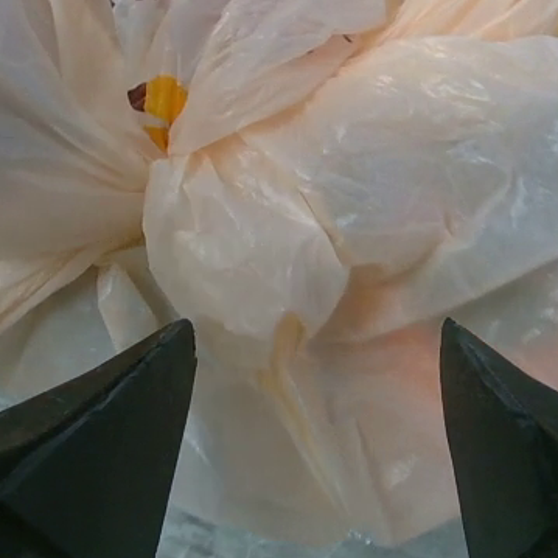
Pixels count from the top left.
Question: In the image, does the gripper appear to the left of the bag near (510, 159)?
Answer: yes

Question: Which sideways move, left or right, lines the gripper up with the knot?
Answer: left

